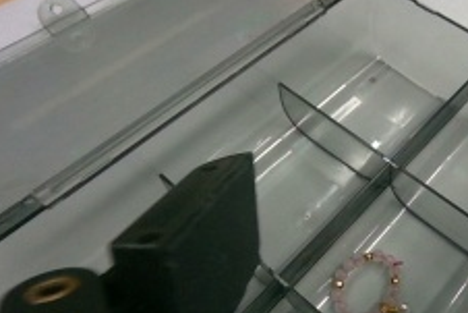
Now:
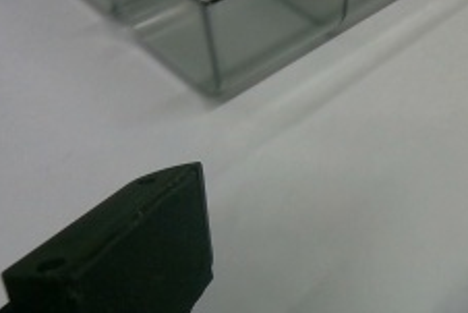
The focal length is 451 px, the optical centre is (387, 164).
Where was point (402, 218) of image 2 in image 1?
out of view
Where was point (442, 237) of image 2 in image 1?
out of view
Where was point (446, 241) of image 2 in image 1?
out of view
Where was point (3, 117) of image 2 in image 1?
out of view
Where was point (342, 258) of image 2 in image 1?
out of view
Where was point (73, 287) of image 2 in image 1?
on the gripper
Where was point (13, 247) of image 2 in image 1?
out of view
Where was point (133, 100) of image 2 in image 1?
out of view
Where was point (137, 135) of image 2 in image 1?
out of view
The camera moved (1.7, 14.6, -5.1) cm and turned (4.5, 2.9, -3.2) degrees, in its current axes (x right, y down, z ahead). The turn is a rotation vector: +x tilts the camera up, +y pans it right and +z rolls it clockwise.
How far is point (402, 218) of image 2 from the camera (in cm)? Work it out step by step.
In image 1: out of view, so can't triangulate
Estimated depth ≈ 14.8 cm
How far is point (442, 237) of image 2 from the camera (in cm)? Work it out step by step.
In image 1: out of view, so can't triangulate
Estimated depth ≈ 14.6 cm
